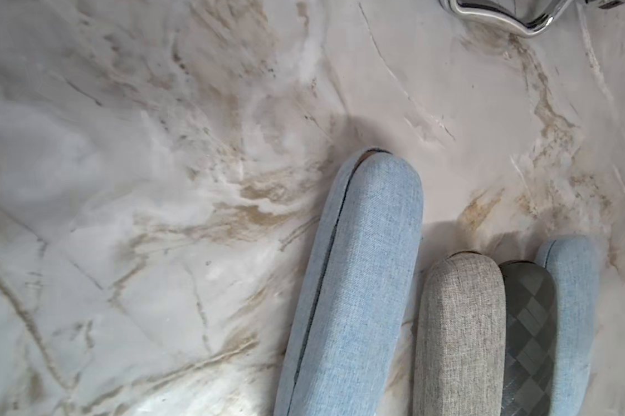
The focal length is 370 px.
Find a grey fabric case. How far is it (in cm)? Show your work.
Location: (463, 299)
Opposite edges: (414, 376), (501, 381)
Apparent size = sqrt((501 - 414)^2 + (381 - 376)^2) = 87 px
Real size ≈ 5.8 cm
Depth = focal length * real size / apparent size = 370 * 5.8 / 87 = 24.7 cm
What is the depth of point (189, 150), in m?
0.165
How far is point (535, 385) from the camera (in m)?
0.271
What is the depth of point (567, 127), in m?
0.322
